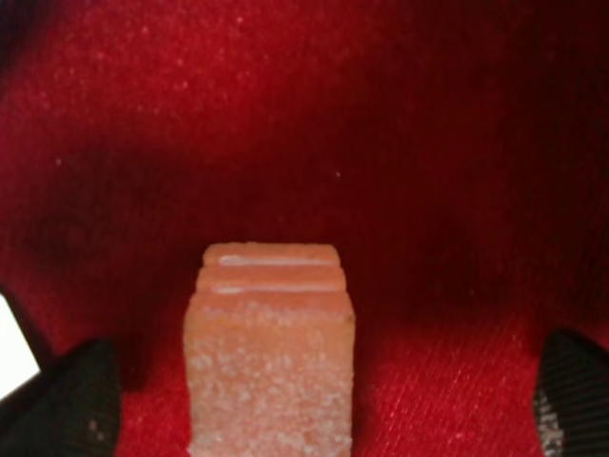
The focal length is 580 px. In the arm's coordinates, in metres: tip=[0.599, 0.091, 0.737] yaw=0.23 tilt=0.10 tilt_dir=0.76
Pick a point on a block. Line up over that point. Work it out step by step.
Block: at (269, 326)
Going straight down, the gripper lands at: (325, 372)
Error right in the image ≈ -0.012 m
Error up in the image ≈ 0.023 m
Image right, in the arm's axes = (cos(yaw), sin(yaw)) = (cos(0.23), sin(0.23)) = (0.974, 0.228)
Image up, in the arm's axes = (-sin(yaw), cos(yaw)) = (-0.228, 0.974)
Move = error right * image right + error up * image up = -0.012 * (0.974, 0.228) + 0.023 * (-0.228, 0.974) = (-0.017, 0.020) m
Target = tip + move = (0.599, 0.091) + (-0.017, 0.020) = (0.582, 0.111) m
Distance to move = sqrt((-0.017)^2 + 0.020^2) = 0.026 m
Already lined up (within 0.02 m)? 0.026 >= 0.02, so no
